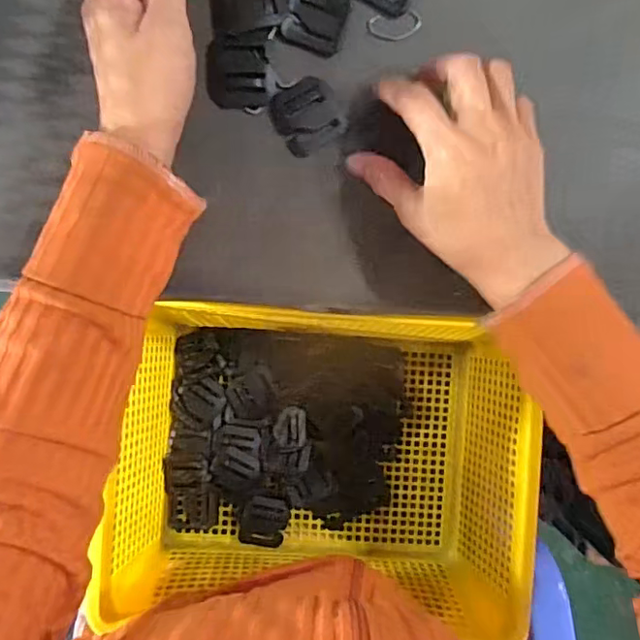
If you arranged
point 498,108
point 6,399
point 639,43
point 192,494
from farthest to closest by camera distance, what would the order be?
point 192,494 → point 639,43 → point 498,108 → point 6,399

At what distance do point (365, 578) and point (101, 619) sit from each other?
0.600 feet

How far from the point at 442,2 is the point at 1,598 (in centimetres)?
40.9

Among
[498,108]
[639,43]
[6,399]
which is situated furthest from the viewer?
[639,43]

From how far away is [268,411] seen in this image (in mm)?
470

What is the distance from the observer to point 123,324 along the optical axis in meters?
0.30

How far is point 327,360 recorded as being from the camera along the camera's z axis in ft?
1.55

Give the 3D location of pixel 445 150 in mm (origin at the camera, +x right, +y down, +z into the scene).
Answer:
(67, -90, 295)

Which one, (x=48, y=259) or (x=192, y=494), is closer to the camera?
(x=48, y=259)

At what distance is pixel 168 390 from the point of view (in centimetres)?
46.9

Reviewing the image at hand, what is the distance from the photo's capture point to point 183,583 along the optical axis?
42.0cm

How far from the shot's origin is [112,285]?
0.29 metres

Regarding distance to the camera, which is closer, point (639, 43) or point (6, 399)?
point (6, 399)

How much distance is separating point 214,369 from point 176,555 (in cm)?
15.7

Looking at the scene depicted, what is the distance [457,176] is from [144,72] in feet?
0.56

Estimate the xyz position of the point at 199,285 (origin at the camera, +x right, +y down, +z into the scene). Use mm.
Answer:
(-76, -22, 350)

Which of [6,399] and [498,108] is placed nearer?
[6,399]

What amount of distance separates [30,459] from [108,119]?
0.18 meters

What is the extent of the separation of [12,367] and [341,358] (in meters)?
0.26

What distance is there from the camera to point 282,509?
47.7 centimetres

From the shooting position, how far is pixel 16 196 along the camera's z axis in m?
0.34

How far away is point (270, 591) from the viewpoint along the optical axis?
304mm

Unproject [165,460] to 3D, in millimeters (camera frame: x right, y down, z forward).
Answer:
(-129, 117, 465)
